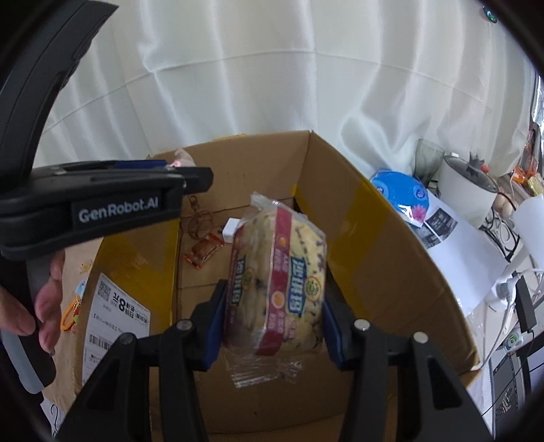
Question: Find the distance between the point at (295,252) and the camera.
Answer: 9.7 cm

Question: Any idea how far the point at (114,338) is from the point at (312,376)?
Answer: 20.5 cm

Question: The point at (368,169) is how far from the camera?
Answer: 41.9 cm

